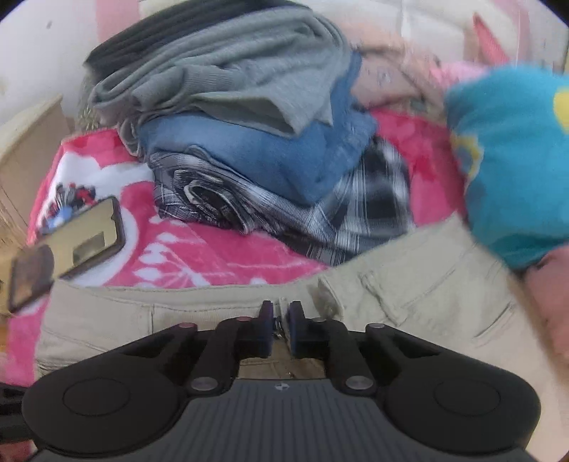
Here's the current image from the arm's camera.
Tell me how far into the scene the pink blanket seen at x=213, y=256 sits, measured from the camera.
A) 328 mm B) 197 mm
B
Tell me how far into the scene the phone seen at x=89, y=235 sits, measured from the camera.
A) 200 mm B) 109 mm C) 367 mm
A
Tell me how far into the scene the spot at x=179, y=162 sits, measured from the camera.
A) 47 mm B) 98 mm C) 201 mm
C
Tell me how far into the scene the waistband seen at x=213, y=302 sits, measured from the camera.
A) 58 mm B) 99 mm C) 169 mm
C
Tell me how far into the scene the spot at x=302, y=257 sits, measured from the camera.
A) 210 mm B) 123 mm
A
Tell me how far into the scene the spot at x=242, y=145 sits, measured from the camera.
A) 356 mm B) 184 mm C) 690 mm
B
